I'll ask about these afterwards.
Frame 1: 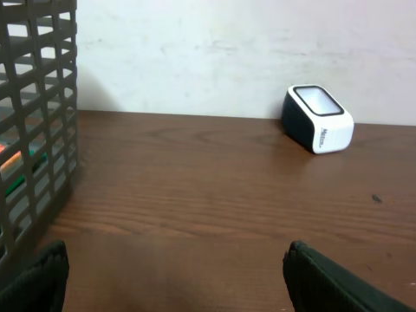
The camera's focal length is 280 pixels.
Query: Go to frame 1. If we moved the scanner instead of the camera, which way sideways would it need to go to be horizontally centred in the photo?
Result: left
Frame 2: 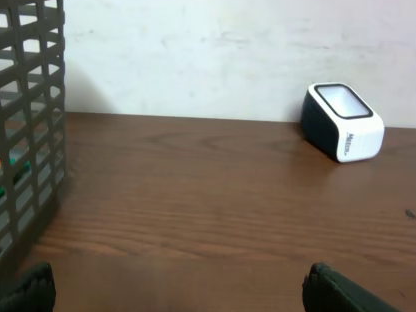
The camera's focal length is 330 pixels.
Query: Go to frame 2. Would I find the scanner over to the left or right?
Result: right
